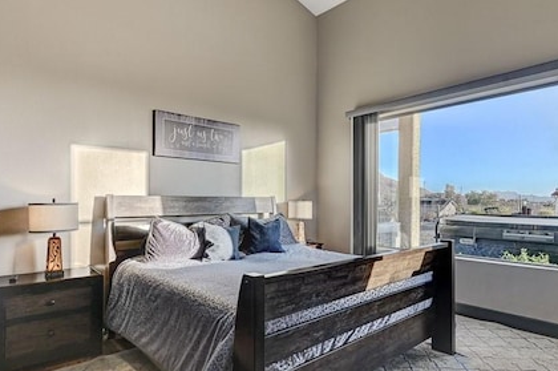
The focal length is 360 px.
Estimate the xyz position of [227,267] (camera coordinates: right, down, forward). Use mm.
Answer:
(-414, 679, 2912)

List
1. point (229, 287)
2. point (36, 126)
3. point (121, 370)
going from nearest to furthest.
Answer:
point (229, 287) < point (121, 370) < point (36, 126)

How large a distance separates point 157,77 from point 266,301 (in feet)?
9.97

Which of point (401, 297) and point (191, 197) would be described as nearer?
point (401, 297)

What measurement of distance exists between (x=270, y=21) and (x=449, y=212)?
3435 mm

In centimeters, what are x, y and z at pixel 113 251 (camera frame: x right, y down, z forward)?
(-154, 63, 336)

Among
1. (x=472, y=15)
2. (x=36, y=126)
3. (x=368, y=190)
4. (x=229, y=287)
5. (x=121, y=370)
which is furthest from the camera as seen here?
(x=368, y=190)

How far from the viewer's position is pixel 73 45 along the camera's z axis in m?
3.34

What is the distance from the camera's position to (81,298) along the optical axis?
2.87 m

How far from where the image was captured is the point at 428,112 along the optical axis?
441 centimetres

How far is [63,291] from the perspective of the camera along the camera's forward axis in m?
2.79

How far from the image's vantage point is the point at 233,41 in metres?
4.55

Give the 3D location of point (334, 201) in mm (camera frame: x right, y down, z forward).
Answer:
(823, 245, 5255)

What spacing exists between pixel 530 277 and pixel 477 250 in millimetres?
599

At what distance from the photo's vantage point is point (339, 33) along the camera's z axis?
5.24 metres

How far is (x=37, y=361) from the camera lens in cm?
266

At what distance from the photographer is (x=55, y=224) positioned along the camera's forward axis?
2844 millimetres

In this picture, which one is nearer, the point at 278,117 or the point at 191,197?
the point at 191,197

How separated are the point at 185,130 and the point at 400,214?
9.59ft

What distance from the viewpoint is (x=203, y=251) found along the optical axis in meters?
3.38

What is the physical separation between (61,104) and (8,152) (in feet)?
1.95

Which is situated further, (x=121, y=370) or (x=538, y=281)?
(x=538, y=281)

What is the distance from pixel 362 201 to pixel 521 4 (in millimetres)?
2740
